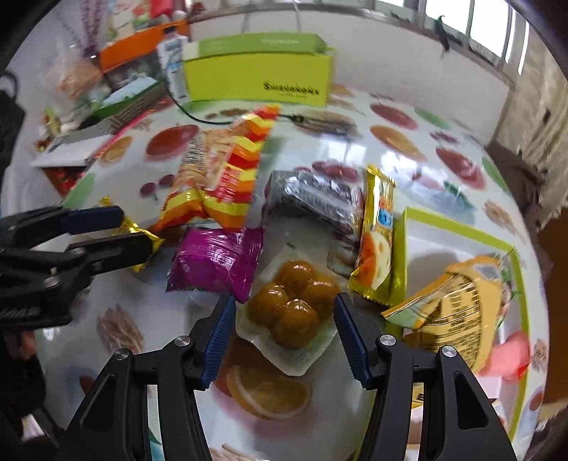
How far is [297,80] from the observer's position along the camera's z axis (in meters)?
0.270

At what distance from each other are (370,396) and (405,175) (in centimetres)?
22.3

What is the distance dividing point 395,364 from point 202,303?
0.407 ft

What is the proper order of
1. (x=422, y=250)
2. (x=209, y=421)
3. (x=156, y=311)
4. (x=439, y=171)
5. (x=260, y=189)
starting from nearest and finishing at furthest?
(x=209, y=421)
(x=156, y=311)
(x=422, y=250)
(x=260, y=189)
(x=439, y=171)

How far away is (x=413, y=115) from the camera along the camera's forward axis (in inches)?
12.73

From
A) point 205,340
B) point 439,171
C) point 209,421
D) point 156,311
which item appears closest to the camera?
point 205,340

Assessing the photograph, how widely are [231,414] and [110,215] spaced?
6.56 inches

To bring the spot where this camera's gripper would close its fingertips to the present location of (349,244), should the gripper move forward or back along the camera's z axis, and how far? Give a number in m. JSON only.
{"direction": "forward", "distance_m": 0.036}

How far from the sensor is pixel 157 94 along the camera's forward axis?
370 millimetres

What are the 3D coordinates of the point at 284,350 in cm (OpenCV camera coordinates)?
(0.1, 6.4, 11.8)

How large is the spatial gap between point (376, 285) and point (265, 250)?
0.083 meters

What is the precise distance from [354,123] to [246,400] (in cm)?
34.0

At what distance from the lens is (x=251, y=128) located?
0.481 feet

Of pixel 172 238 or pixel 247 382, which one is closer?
pixel 247 382

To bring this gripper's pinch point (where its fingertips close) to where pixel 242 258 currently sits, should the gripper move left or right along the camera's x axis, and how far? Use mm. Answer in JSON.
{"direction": "left", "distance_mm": 26}

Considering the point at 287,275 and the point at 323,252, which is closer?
the point at 287,275

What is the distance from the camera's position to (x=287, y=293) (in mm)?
128

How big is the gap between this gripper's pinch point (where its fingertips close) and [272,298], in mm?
11

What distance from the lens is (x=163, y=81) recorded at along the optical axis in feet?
1.240

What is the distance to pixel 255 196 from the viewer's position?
192 mm

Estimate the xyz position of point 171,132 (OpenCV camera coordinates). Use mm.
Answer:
(-166, -161, 265)

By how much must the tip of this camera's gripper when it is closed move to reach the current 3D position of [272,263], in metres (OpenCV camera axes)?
(-0.009, -0.021, 0.025)

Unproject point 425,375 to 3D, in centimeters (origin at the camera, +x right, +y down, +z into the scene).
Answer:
(5.4, 5.1, 5.9)

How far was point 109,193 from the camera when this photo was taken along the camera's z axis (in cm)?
20.1

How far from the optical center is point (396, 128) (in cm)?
27.8

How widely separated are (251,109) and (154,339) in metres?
0.326

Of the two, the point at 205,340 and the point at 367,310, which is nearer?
the point at 205,340
